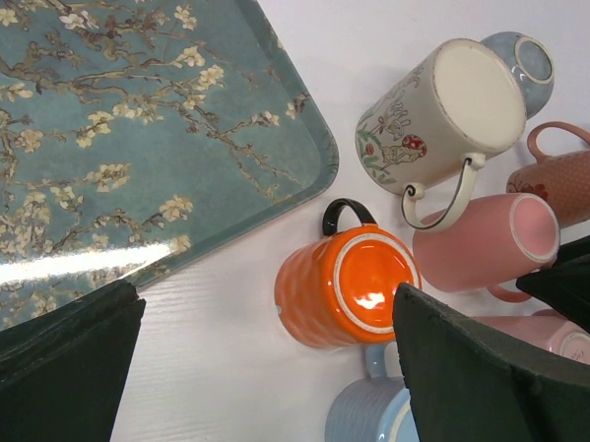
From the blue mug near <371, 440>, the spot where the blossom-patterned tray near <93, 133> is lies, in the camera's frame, 203 millimeters to the left, 213 millimeters up and 46 millimeters forward.
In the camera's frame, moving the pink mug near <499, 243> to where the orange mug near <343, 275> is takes 133 millimeters to the left, 21 millimeters down and 51 millimeters back.
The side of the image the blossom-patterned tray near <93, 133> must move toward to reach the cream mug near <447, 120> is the right.
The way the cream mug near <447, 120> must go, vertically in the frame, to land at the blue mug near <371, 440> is down.
